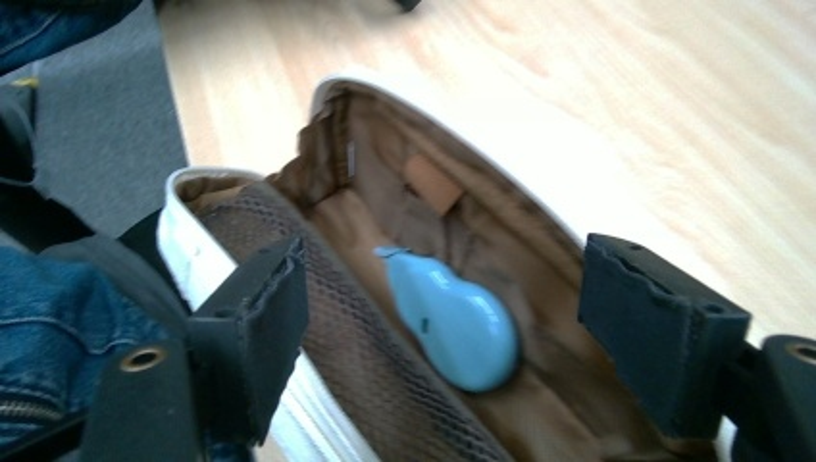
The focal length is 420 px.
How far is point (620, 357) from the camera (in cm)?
8.5
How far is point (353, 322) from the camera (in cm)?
17.0
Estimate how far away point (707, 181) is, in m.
0.255
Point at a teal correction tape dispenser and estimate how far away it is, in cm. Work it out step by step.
Pixel: (457, 320)
Edges: (413, 254), (501, 384)
Size in pixels = √((501 − 413)² + (384 − 254)²) = 157 px
Physical size ≈ 7.3 cm
Distance = focal length × physical size / size in pixels = 420 × 7.3 / 157 = 19.5 cm
